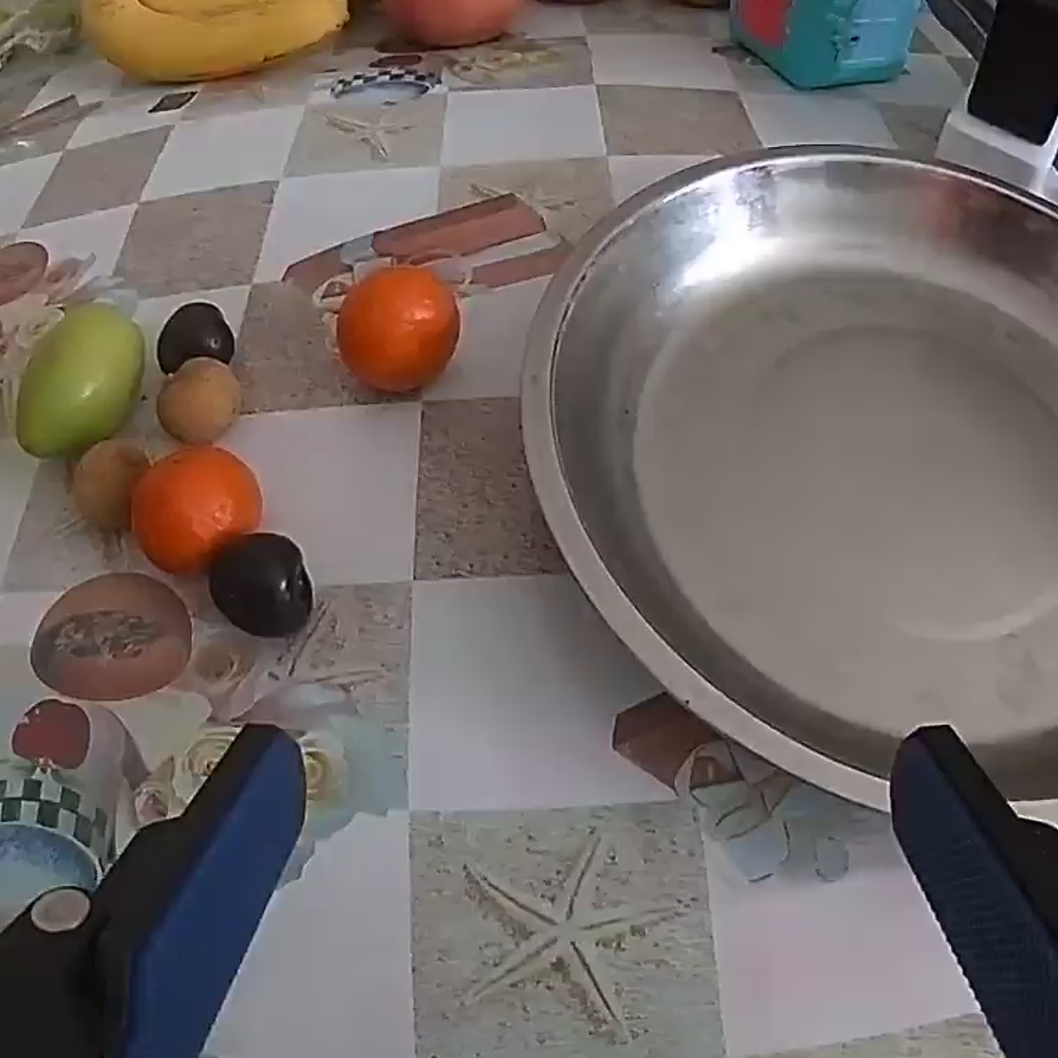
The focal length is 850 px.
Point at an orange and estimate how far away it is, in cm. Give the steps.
Location: (399, 314)
Edges: (398, 265), (398, 392)
Apparent span = 392 - 265 = 127 px
True span: about 3.6 cm
Distance = focal length * true span / apparent span = 850 * 3.6 / 127 = 24.1 cm
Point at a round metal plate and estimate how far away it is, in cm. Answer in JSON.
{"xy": [876, 451], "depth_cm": 24.0}
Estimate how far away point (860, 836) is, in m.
0.179
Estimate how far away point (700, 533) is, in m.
0.224
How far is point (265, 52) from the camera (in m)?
0.355
